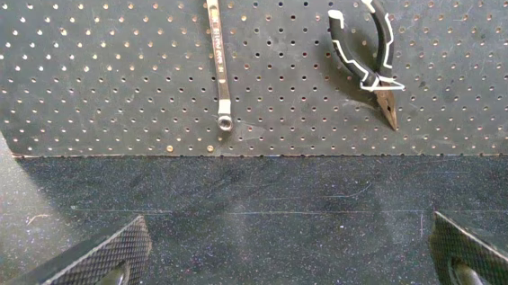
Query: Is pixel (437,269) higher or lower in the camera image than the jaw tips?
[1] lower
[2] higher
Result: 1
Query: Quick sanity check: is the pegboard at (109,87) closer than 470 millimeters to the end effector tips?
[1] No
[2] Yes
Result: 2
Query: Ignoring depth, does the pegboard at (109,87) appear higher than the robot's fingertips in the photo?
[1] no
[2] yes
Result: 2
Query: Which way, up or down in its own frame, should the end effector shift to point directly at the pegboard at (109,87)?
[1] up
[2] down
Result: 2
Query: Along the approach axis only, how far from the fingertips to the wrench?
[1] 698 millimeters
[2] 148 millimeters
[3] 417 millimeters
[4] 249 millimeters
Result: 4
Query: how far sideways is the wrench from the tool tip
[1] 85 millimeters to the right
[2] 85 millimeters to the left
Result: 2
